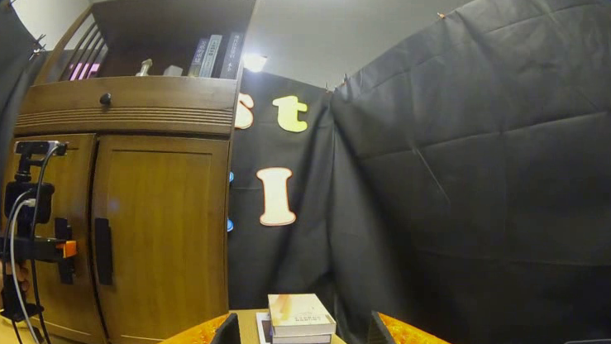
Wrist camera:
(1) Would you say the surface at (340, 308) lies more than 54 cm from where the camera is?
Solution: yes
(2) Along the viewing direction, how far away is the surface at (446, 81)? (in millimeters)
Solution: 719 mm
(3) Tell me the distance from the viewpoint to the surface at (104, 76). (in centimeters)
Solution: 69.5 cm
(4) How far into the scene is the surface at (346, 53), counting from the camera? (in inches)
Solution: 62.4 in
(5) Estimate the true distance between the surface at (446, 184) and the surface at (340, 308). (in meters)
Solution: 0.731 m
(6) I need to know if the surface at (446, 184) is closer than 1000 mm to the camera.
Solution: yes
